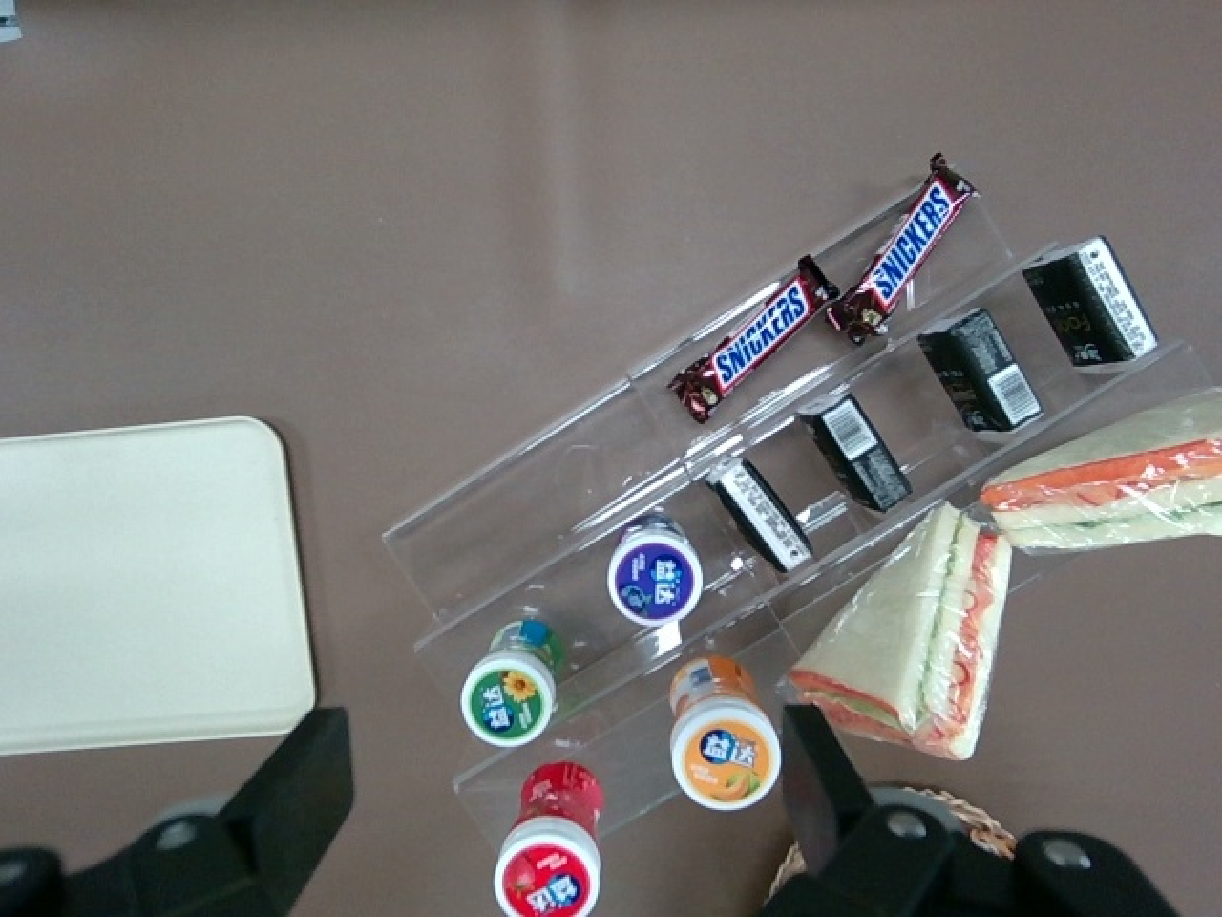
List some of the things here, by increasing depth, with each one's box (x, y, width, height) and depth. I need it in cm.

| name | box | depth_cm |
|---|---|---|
| wrapped sandwich | [789, 502, 223, 258] | 35.9 |
| wrapped sandwich | [981, 388, 241, 162] | 36.4 |
| small black box | [1023, 237, 134, 130] | 43.6 |
| small black box | [918, 309, 125, 123] | 43.7 |
| small black box | [798, 394, 113, 118] | 44.4 |
| chocolate bar | [706, 458, 107, 113] | 44.8 |
| chocolate bar | [825, 153, 153, 191] | 53.5 |
| chocolate bar | [668, 256, 170, 168] | 54.0 |
| clear plastic tray | [386, 201, 821, 643] | 59.8 |
| white rectangular tray | [0, 416, 315, 339] | 61.3 |

